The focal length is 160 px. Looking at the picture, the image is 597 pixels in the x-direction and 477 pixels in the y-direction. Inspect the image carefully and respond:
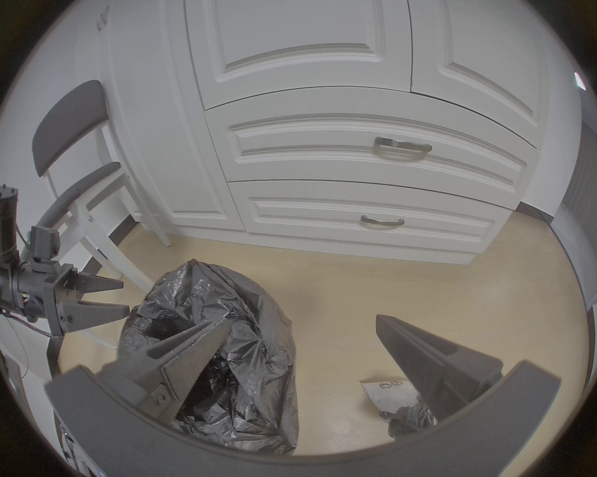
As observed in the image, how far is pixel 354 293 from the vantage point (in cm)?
42.2

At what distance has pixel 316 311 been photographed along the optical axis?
0.398 m

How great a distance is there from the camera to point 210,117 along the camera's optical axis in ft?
0.884

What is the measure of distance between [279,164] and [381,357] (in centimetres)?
49.2

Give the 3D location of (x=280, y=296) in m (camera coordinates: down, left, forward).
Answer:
(0.164, 0.050, 0.439)

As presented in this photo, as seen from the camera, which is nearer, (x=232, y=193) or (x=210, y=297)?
(x=210, y=297)

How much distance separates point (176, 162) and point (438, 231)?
2.494 ft

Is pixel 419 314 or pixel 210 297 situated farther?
pixel 419 314

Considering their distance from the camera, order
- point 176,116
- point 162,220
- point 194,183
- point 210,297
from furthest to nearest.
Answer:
point 162,220, point 194,183, point 176,116, point 210,297

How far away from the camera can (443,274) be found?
1.346ft

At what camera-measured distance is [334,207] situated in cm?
38.4

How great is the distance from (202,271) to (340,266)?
1.290 ft

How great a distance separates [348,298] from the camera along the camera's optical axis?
1.356ft

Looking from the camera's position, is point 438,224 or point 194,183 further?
point 194,183

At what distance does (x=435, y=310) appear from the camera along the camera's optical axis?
342mm

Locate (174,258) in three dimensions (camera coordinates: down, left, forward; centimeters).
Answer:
(8.6, 52.5, 57.7)

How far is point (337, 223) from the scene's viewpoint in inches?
16.51

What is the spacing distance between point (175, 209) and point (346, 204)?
0.612m

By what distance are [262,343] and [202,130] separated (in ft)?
1.395

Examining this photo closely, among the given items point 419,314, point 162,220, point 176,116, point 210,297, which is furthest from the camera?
point 162,220

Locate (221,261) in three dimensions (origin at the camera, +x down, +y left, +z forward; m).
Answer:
(0.085, 0.280, 0.548)

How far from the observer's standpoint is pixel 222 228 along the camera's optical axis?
21.69 inches

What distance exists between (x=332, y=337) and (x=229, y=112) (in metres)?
0.547
